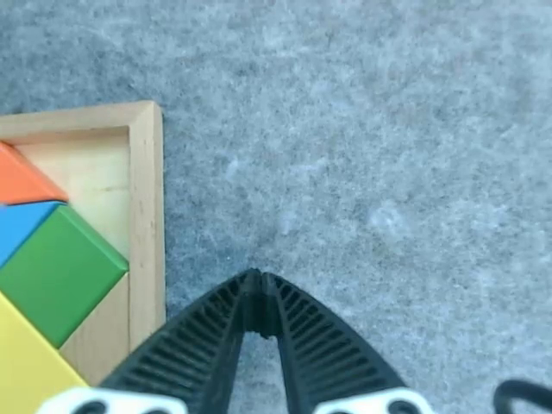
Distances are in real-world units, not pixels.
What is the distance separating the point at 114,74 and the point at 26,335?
0.10 m

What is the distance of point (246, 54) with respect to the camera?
15.1 cm

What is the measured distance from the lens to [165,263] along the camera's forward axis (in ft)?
0.46

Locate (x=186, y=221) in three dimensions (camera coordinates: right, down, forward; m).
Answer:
(-0.036, 0.005, 0.143)

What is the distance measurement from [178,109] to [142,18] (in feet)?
0.14

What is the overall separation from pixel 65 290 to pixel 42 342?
0.73 inches

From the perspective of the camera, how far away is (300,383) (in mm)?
81

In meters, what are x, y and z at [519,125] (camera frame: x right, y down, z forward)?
(0.082, -0.029, 0.137)

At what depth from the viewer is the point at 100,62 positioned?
156mm

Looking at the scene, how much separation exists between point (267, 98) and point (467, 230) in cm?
8.6

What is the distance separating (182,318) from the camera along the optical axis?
97 mm

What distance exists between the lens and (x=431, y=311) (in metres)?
0.13

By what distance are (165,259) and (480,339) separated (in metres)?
0.11

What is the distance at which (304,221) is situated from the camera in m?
0.14

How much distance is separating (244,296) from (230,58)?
0.306ft

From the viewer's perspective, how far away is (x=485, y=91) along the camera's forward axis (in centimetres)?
14.0

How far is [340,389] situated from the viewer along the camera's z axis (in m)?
0.08

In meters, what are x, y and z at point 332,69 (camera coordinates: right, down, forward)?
(0.018, -0.052, 0.147)
